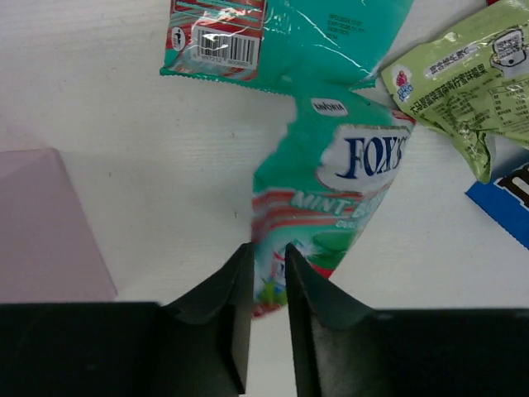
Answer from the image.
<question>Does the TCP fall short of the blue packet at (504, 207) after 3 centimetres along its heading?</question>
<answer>Yes.</answer>
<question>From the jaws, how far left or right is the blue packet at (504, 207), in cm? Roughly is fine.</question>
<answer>Right 17 centimetres.</answer>
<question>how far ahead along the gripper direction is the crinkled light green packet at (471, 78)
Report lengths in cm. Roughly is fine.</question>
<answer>Approx. 10 centimetres.</answer>
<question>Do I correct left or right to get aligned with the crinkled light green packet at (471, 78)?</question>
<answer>Right.</answer>
